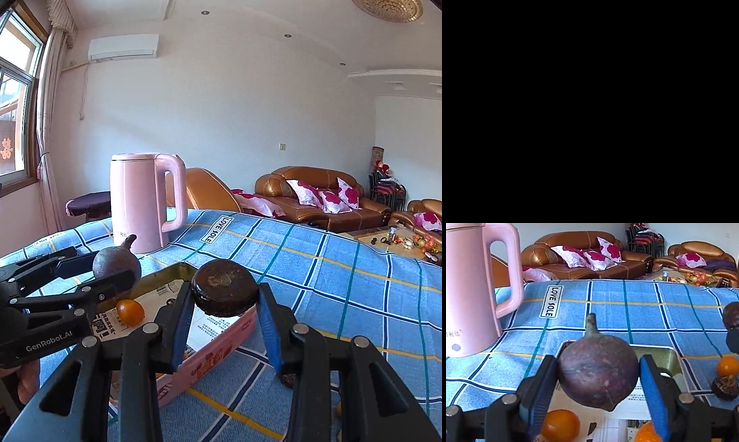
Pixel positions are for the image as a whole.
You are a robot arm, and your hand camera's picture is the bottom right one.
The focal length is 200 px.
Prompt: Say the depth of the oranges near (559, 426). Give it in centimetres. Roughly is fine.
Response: 16 centimetres

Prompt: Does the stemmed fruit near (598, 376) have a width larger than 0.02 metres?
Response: yes

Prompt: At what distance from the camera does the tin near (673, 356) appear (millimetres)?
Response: 240 millimetres

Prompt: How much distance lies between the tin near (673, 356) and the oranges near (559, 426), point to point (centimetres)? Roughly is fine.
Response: 16 centimetres

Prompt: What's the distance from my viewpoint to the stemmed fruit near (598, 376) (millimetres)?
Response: 99 millimetres

